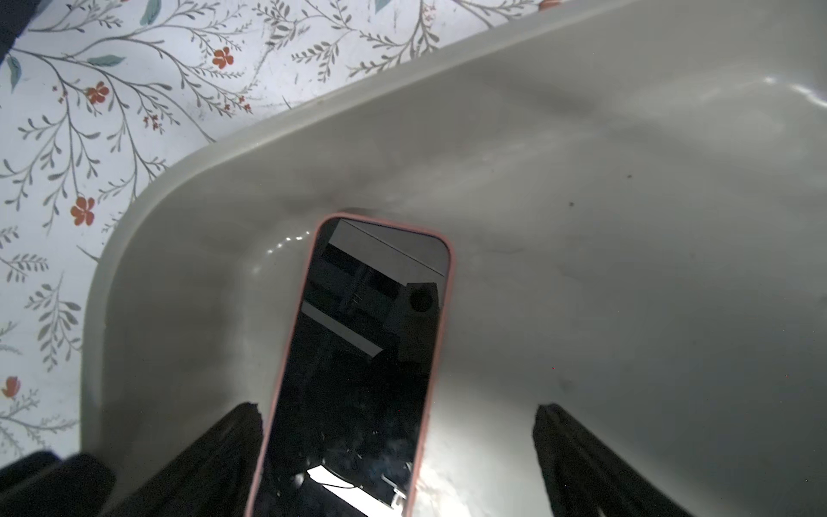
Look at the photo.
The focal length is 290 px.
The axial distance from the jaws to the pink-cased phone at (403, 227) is 8 centimetres.
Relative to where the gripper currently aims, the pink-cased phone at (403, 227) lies 0 centimetres to the left and 3 centimetres up.
